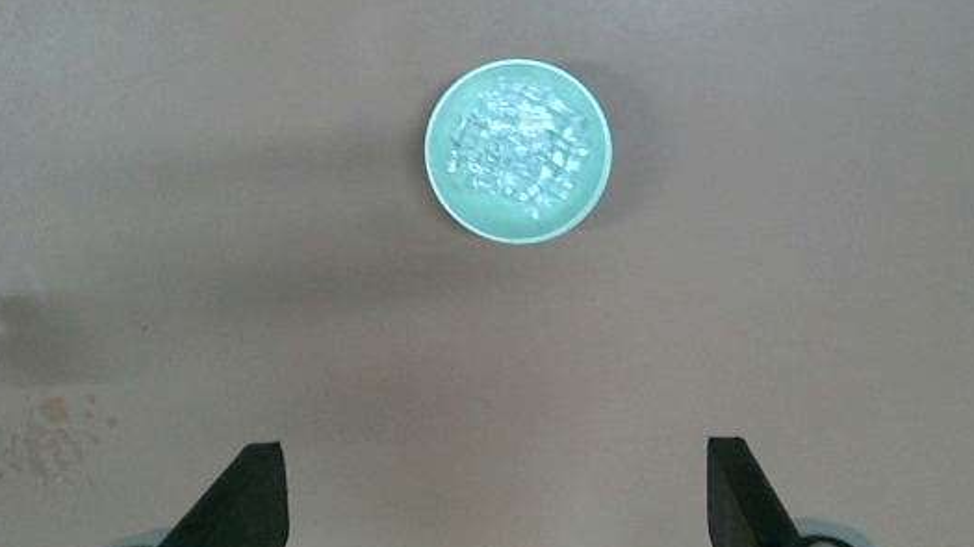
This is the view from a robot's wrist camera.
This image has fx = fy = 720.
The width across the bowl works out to 13.6 cm.
